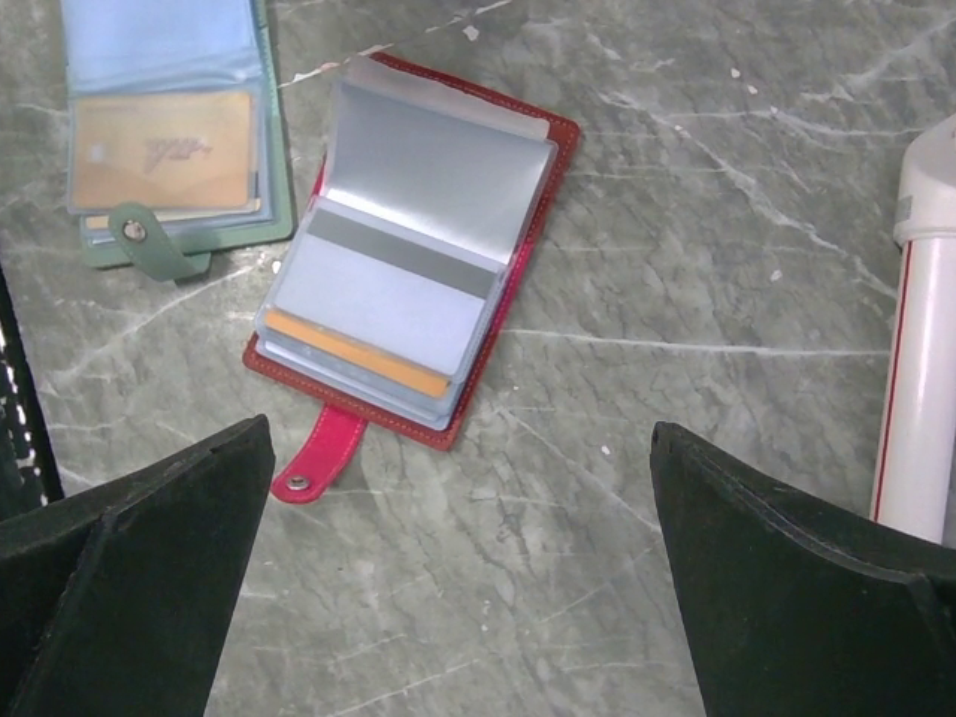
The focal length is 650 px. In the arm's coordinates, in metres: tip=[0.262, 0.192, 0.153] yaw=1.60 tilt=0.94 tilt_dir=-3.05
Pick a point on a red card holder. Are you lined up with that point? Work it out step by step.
Red card holder: at (350, 414)
Going straight down, the gripper lands at: (498, 418)
Error right in the image ≈ -0.067 m
Error up in the image ≈ 0.001 m
Image right, in the arm's axes = (cos(yaw), sin(yaw)) = (cos(1.60), sin(1.60)) = (-0.029, 1.000)
Image up, in the arm's axes = (-sin(yaw), cos(yaw)) = (-1.000, -0.029)
Move = error right × image right + error up × image up = -0.067 × (-0.029, 1.000) + 0.001 × (-1.000, -0.029) = (0.001, -0.067) m
Target = tip + move = (0.262, 0.192) + (0.001, -0.067) = (0.263, 0.125) m
Distance to move = √(0.001² + (-0.067)²) = 0.067 m
Lined up (within 0.02 m)? 0.067 ≥ 0.02, so no
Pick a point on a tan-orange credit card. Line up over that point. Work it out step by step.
Tan-orange credit card: at (165, 145)
Going straight down, the gripper lands at: (498, 418)
Error right in the image ≈ -0.155 m
Error up in the image ≈ 0.126 m
Image right, in the arm's axes = (cos(yaw), sin(yaw)) = (cos(1.60), sin(1.60)) = (-0.029, 1.000)
Image up, in the arm's axes = (-sin(yaw), cos(yaw)) = (-1.000, -0.029)
Move = error right × image right + error up × image up = -0.155 × (-0.029, 1.000) + 0.126 × (-1.000, -0.029) = (-0.122, -0.159) m
Target = tip + move = (0.262, 0.192) + (-0.122, -0.159) = (0.140, 0.033) m
Distance to move = √((-0.122)² + (-0.159)²) = 0.200 m
Lined up before moving (within 0.02 m)? 0.200 ≥ 0.02, so no
